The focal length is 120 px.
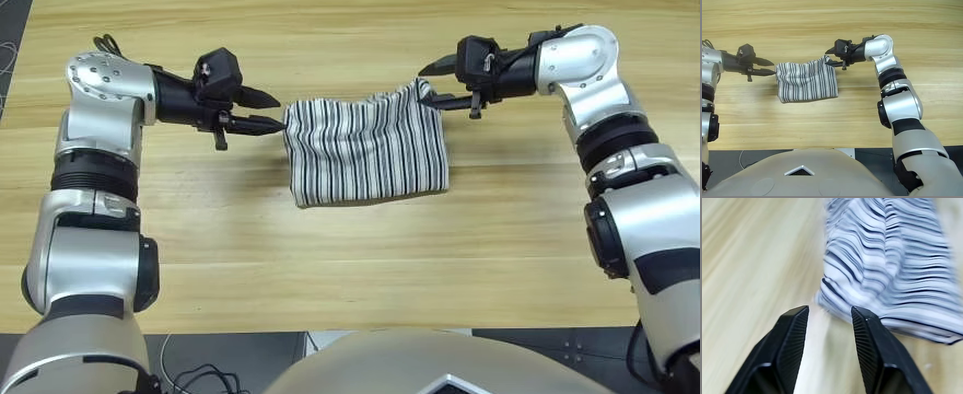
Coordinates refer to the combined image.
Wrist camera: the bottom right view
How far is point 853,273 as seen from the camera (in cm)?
14.5

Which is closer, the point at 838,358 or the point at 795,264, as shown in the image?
the point at 838,358

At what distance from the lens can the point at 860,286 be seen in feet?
0.464

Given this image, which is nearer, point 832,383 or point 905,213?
point 832,383

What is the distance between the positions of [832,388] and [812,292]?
10.1 cm

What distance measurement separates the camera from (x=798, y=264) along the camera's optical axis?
168 millimetres

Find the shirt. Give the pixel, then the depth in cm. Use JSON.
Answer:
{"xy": [898, 267], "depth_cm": 15.1}

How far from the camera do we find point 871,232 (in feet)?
0.565

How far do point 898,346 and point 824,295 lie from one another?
9.8 centimetres

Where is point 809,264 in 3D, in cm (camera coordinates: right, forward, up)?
(-3.3, 16.6, 5.2)

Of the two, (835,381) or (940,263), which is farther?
(940,263)

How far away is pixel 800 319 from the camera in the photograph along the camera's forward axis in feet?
0.258

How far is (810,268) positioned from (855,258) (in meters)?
0.059

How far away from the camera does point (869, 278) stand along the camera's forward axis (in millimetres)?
146

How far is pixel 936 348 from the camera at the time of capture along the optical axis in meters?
0.122

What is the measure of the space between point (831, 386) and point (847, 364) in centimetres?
2.4

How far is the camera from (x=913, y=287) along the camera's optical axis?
0.467 ft

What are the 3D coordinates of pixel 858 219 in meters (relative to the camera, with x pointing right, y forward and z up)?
(0.036, 0.178, 0.120)
